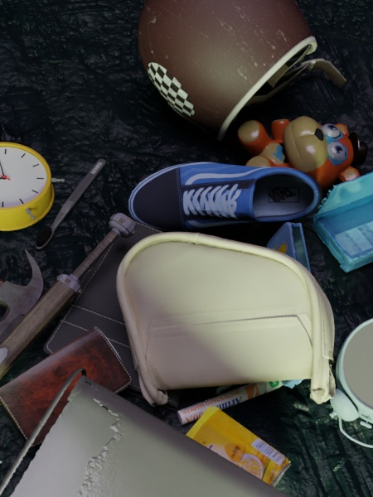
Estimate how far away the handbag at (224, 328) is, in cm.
81.8
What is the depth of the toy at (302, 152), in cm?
102.3
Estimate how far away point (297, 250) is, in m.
0.85
